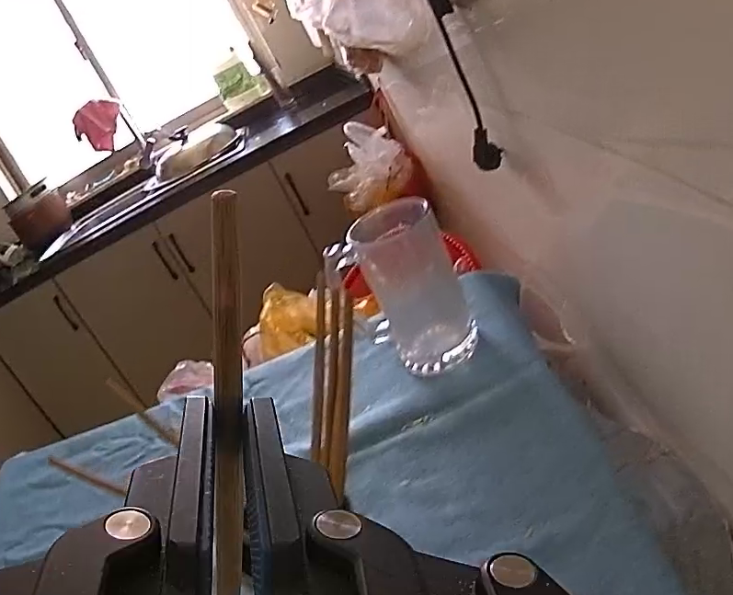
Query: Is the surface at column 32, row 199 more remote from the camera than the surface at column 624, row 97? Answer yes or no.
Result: yes
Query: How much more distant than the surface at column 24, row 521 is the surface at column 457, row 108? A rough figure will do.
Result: 10 inches
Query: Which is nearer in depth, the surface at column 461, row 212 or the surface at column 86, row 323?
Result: the surface at column 461, row 212
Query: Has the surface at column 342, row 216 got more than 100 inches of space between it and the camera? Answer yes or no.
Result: no
